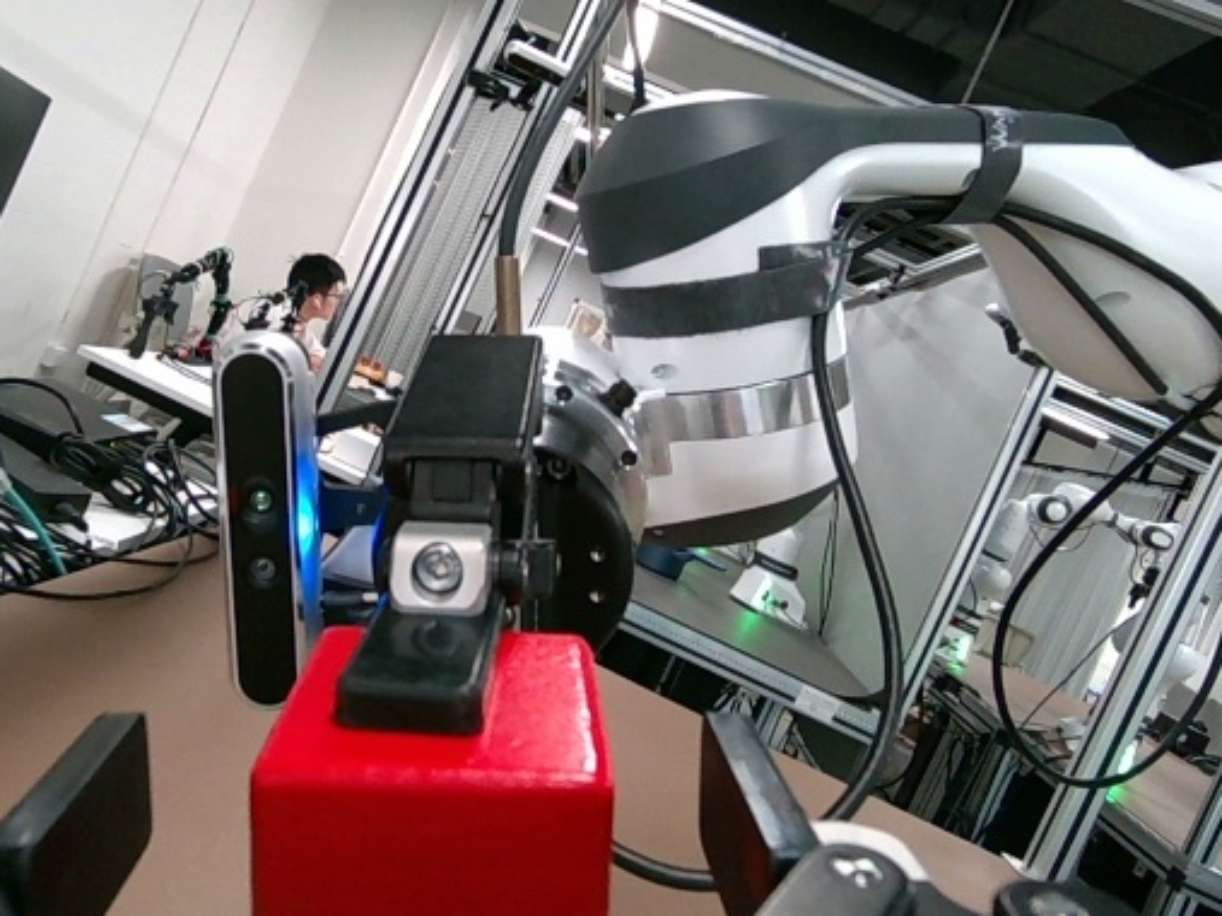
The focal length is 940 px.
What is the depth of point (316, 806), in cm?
12.9
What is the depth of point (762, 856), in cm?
11.6
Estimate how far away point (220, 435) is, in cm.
24.5
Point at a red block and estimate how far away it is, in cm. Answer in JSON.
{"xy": [391, 840], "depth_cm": 12.9}
